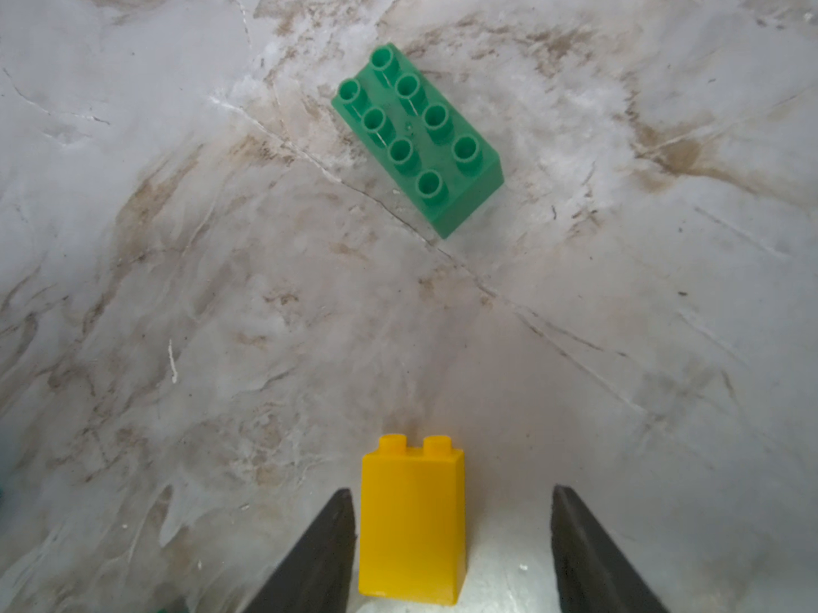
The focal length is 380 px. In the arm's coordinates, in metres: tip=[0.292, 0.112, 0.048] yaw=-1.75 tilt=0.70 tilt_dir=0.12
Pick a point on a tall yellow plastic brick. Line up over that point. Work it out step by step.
Tall yellow plastic brick: pixel (413, 524)
Where the gripper would land: (483, 474)
Error right in the picture ≈ -0.019 m
Error up in the picture ≈ -0.012 m
Picture right, in the arm's axes = (cos(yaw), sin(yaw)) = (cos(-1.75), sin(-1.75)) = (-0.178, -0.984)
Picture up, in the arm's axes = (-sin(yaw), cos(yaw)) = (0.984, -0.178)
Move = error right · picture right + error up · picture up = -0.019 · (-0.178, -0.984) + (-0.012) · (0.984, -0.178) = (-0.008, 0.021) m
New position = tip + move = (0.292, 0.112) + (-0.008, 0.021) = (0.284, 0.133) m
Length of the move = √((-0.008)² + 0.021²) = 0.022 m
Lined up to begin with (within 0.02 m)? 0.022 ≥ 0.02, so no
